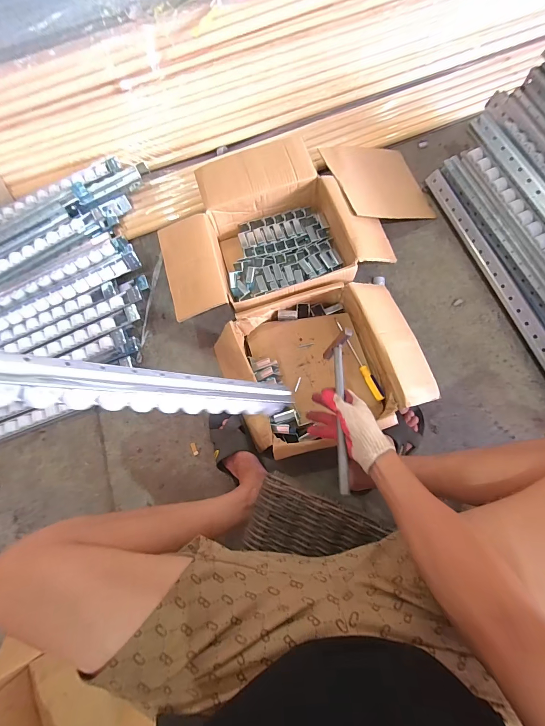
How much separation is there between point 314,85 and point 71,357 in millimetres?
1131

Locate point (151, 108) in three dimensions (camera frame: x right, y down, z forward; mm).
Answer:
(-388, -817, 1029)

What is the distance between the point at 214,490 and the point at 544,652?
620 mm

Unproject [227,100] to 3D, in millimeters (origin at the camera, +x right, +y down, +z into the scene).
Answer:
(-147, -850, 1036)

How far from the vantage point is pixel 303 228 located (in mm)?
883

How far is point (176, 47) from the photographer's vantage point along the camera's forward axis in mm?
1028

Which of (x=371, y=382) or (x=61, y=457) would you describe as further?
(x=61, y=457)

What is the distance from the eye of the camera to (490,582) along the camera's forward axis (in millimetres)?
331

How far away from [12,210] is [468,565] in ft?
4.238

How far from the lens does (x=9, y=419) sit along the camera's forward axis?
80.8 centimetres

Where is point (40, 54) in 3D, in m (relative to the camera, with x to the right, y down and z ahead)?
(-0.749, -0.998, 1.036)

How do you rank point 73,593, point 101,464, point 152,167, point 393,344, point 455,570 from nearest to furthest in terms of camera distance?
1. point 455,570
2. point 73,593
3. point 393,344
4. point 101,464
5. point 152,167

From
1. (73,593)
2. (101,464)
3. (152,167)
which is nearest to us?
(73,593)

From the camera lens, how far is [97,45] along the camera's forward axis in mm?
1040

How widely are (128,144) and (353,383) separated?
1.038 metres

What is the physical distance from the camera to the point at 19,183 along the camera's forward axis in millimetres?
1016

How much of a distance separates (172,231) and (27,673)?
1.057 m

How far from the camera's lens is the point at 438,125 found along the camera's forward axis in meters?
1.026

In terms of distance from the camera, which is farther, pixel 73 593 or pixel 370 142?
pixel 370 142

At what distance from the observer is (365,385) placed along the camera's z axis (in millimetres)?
731

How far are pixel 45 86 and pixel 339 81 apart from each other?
3.101 ft

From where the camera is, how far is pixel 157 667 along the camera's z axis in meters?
0.389

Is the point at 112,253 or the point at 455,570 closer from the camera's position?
the point at 455,570
